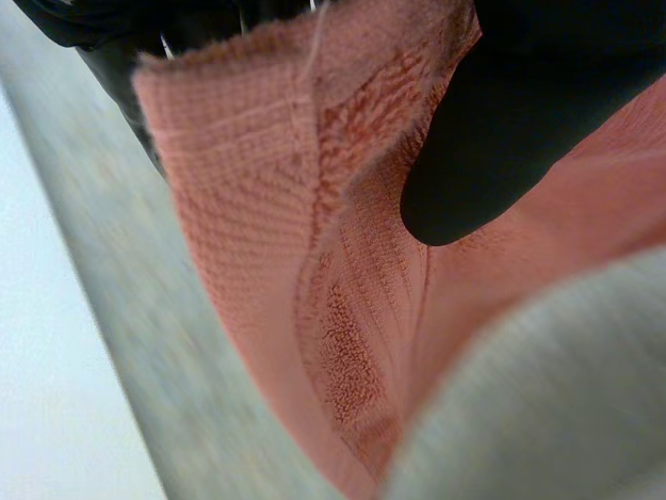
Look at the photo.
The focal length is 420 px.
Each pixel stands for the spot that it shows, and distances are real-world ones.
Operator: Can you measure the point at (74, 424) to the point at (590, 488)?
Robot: 22.9 in
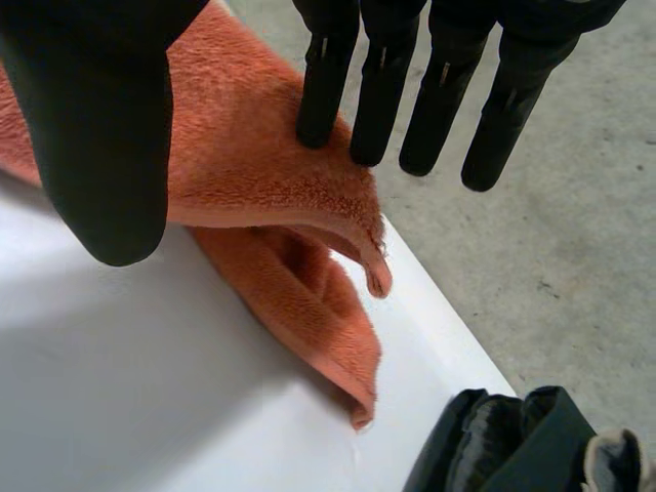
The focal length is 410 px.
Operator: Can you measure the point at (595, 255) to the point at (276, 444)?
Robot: 17.5 in
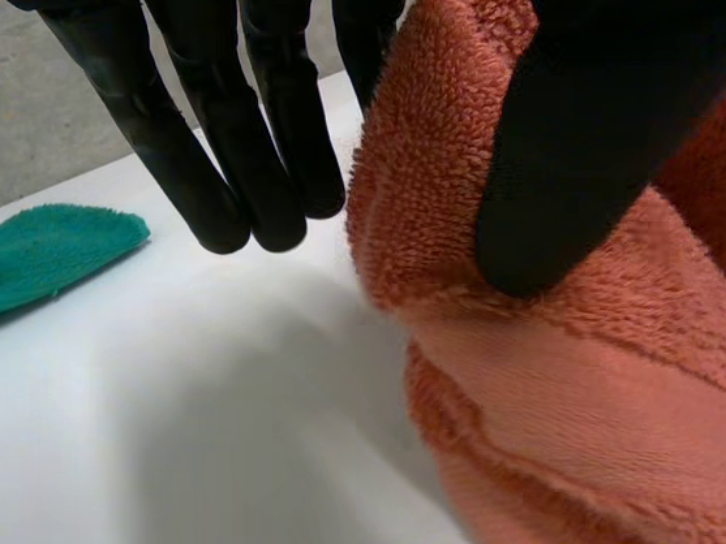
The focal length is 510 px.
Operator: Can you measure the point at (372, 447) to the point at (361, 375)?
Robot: 1.2 in
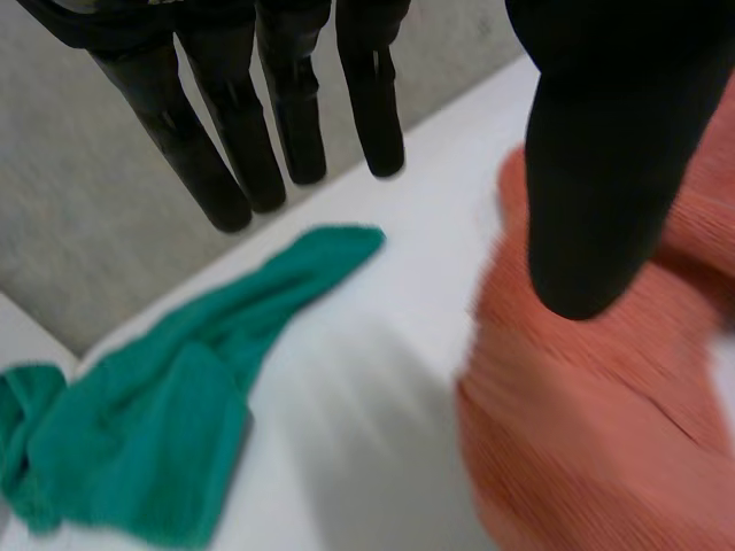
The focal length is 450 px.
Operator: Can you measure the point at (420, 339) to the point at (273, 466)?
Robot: 4.6 in
